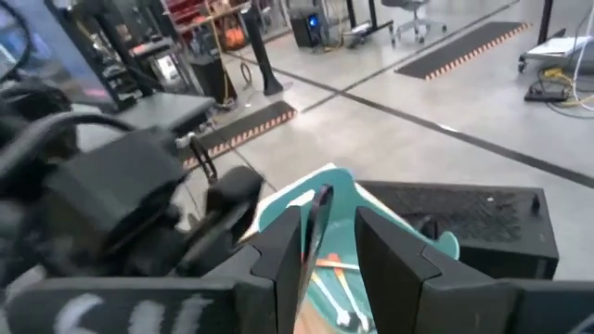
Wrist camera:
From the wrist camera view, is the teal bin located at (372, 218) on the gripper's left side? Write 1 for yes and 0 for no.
0
